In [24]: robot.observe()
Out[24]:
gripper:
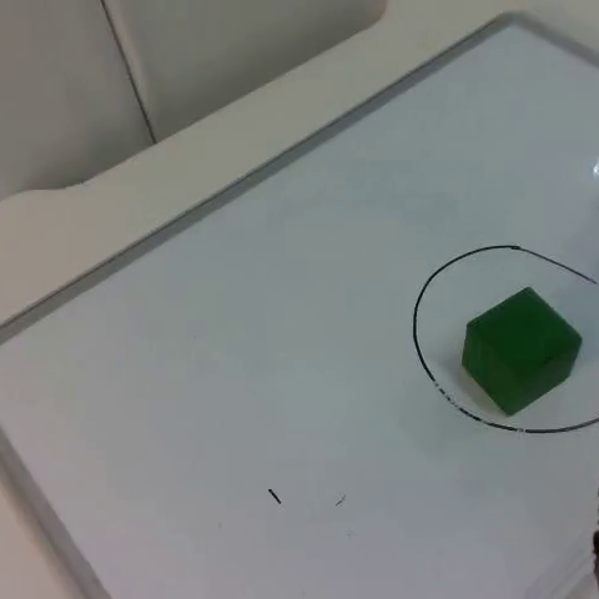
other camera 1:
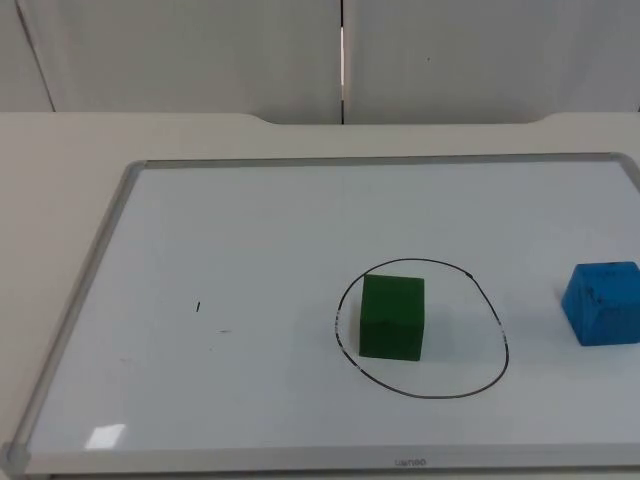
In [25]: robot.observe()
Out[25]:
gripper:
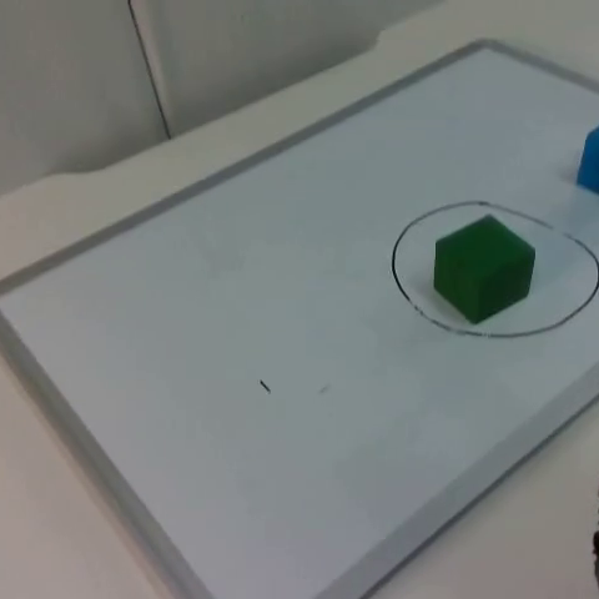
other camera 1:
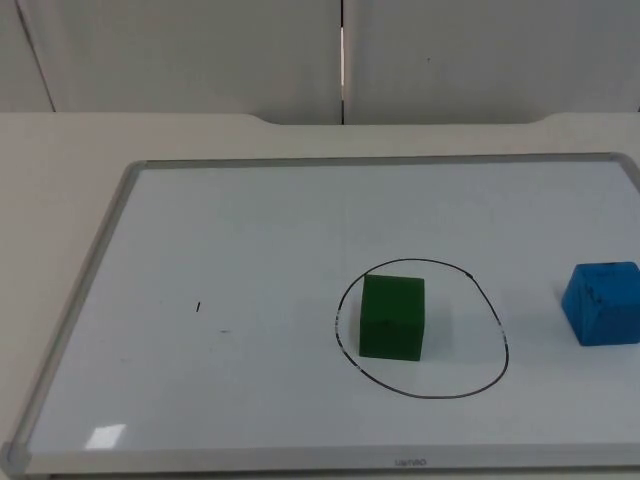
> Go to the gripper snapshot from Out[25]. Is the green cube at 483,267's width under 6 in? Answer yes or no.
Yes.
